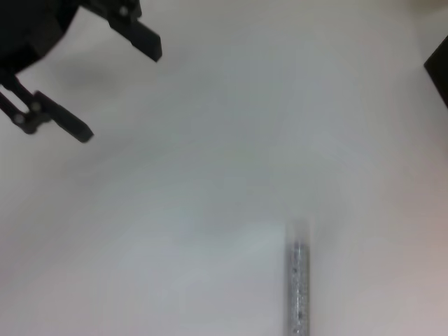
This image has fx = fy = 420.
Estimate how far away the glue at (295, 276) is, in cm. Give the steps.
Real span ≈ 1.7 cm
Edge pixels: (283, 276), (309, 276)
Span in the image = 309 - 283 = 26 px
Distance from the camera = focal length * real span / span in the image = 420 * 1.7 / 26 = 27.5 cm
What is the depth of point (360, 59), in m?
0.324
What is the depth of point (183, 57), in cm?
33.3
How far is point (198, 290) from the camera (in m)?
0.286
